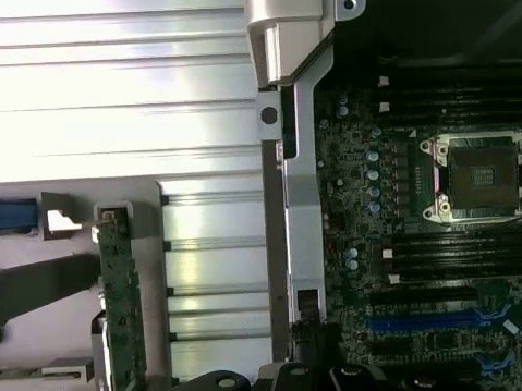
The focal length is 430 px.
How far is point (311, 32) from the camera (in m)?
0.20
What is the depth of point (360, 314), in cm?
35.6
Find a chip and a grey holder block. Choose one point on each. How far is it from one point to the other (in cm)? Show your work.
Chip: at (484, 173), depth ≈ 35.4 cm
Grey holder block: at (65, 367), depth ≈ 34.2 cm
Difference in the image plane ≈ 37.5 cm
Depth difference = 35.4 - 34.2 = 1.2 cm
Distance = √(difference in the image plane² + depth difference²) = √(37.5² + 1.2²) = 37.5 cm
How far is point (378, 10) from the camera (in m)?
0.22
